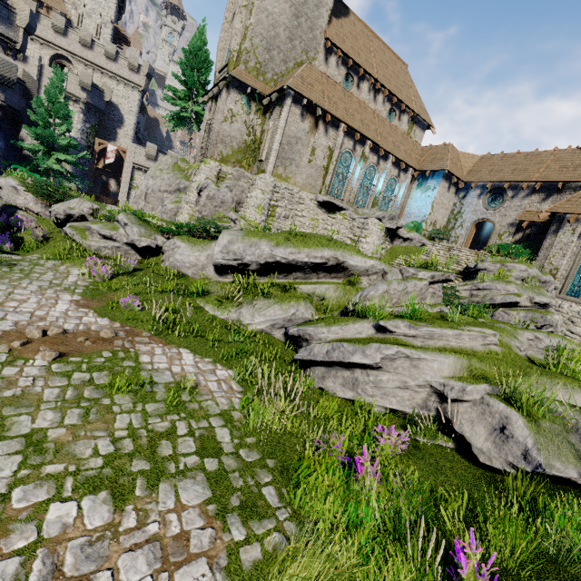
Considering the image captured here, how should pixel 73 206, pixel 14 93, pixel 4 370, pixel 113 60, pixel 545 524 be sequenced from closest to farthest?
pixel 545 524 → pixel 4 370 → pixel 73 206 → pixel 14 93 → pixel 113 60

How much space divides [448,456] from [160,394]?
5.75 metres

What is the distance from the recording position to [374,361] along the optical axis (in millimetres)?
6594

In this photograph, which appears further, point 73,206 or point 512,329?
point 73,206

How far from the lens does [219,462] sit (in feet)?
14.5

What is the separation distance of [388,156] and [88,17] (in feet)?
196

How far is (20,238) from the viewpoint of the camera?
13312 mm

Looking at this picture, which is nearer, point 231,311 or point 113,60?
point 231,311

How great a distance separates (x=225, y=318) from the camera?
10.1m

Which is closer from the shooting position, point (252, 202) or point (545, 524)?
point (545, 524)

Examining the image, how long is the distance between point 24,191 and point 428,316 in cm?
1983

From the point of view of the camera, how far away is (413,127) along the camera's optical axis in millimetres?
30281

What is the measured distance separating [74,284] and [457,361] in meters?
11.5

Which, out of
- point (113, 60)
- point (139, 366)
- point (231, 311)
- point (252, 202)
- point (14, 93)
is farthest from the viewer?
point (113, 60)

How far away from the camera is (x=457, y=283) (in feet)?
58.5

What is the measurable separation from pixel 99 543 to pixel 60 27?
197 ft

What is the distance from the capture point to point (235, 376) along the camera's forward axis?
676cm

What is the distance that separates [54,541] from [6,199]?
21938 mm

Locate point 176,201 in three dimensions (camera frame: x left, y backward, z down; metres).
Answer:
(8.63, -22.00, -6.77)

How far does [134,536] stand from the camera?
316 cm

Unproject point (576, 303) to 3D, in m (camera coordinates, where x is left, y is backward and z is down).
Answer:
(-17.33, -17.58, 0.80)

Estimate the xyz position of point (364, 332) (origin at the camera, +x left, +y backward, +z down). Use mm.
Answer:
(-2027, -7957, 1156)

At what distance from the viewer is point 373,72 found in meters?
25.7
